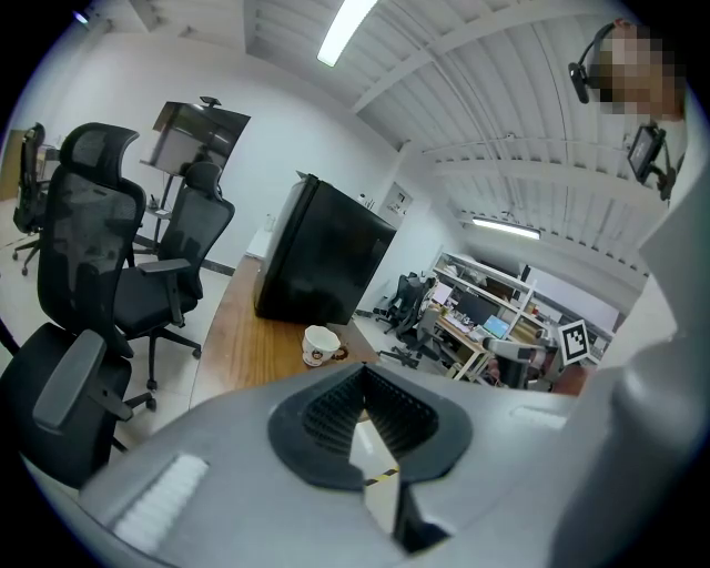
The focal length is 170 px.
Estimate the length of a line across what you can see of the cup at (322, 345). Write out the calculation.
True size ~ 10.4 cm
Endpoints: (303, 347), (340, 344)
Size in the image = sqrt((340 - 303)**2 + (347 - 344)**2) = 37 px
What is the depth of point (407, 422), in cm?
6.8
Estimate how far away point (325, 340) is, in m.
0.490
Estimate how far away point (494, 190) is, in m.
2.082
